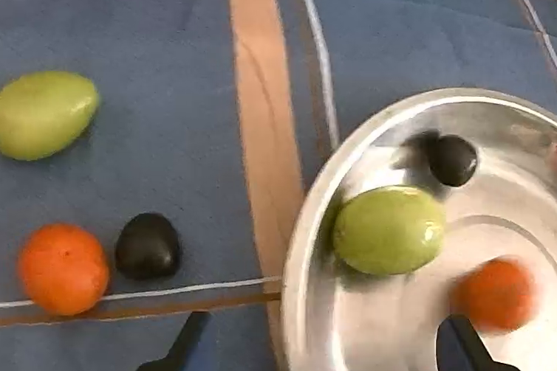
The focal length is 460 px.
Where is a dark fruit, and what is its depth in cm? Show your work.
Pixel: (148, 246)
Endpoints: (148, 212), (148, 282)
Apparent size = 282 − 212 = 70 px
True size ≈ 2.7 cm
Distance = focal length × true size / apparent size = 460 × 2.7 / 70 = 17.7 cm
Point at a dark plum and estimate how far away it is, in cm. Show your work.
Pixel: (450, 160)
Endpoints: (450, 135), (454, 187)
Apparent size = √((454 − 450)² + (187 − 135)²) = 52 px
True size ≈ 2.6 cm
Distance = focal length × true size / apparent size = 460 × 2.6 / 52 = 23.0 cm
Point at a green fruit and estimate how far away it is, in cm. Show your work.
Pixel: (387, 231)
Endpoints: (387, 185), (387, 276)
Apparent size = 276 − 185 = 91 px
True size ≈ 3.8 cm
Distance = focal length × true size / apparent size = 460 × 3.8 / 91 = 19.2 cm
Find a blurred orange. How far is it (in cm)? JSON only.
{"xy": [493, 293], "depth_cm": 19.8}
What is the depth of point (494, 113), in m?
0.229
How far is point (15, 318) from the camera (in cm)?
15.3
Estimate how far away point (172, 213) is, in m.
0.189
